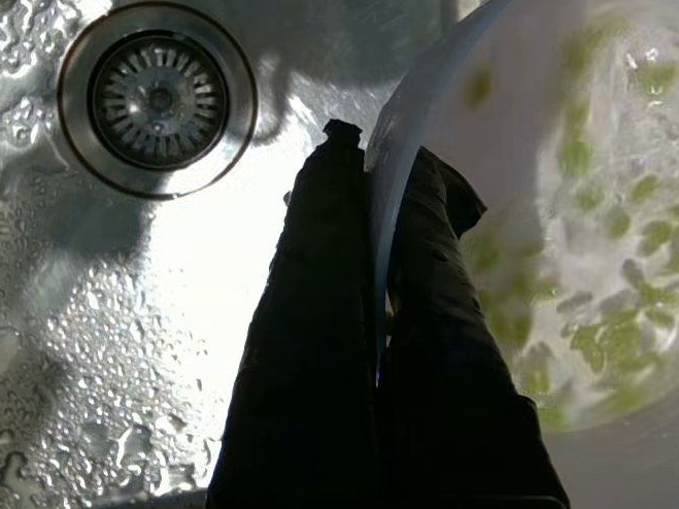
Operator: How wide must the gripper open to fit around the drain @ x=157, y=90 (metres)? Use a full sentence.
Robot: The true width of the drain @ x=157, y=90 is 0.110 m.
